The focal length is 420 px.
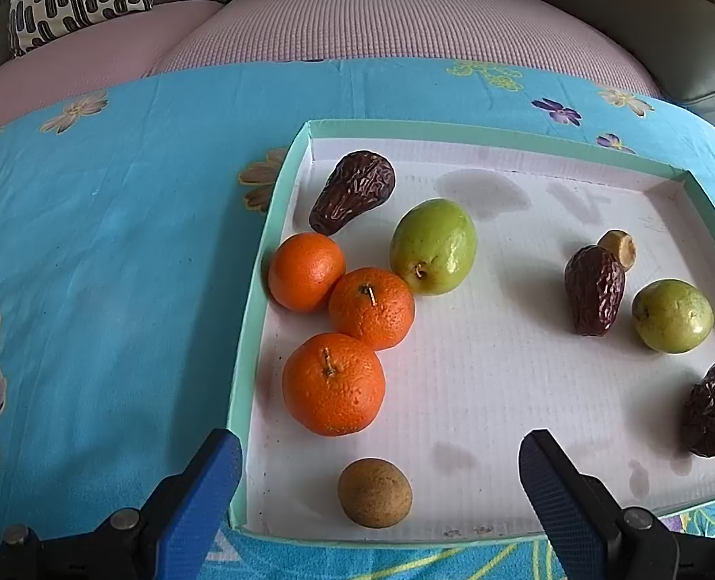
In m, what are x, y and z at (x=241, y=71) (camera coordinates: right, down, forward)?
(-0.120, -0.225, 0.370)

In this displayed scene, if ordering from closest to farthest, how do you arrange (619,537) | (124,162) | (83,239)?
(619,537), (83,239), (124,162)

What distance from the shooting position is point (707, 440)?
12.9 cm

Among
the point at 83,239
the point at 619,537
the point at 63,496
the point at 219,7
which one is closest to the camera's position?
the point at 619,537

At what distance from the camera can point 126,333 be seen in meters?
0.191

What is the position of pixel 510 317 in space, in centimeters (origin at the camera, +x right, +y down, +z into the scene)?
(7.5, 1.3, 19.3)

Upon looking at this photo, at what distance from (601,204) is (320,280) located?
208 millimetres

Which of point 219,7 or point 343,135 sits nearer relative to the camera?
point 343,135

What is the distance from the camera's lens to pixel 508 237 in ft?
0.742

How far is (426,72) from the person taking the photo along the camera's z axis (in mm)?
365

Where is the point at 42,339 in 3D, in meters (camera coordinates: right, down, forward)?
(-0.184, 0.024, 0.189)

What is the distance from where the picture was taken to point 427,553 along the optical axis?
5.25 inches

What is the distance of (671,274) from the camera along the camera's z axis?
0.698ft

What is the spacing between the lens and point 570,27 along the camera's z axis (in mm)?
512

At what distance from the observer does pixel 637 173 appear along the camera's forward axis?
0.828 ft

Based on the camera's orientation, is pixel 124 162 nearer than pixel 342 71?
Yes

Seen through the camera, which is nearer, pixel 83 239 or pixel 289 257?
pixel 289 257

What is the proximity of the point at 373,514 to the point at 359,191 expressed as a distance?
6.20 inches

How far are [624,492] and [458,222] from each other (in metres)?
0.146

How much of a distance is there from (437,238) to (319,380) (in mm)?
81

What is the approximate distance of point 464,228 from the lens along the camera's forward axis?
182 millimetres

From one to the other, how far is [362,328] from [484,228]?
0.109 m

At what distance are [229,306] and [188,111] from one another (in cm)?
22.9
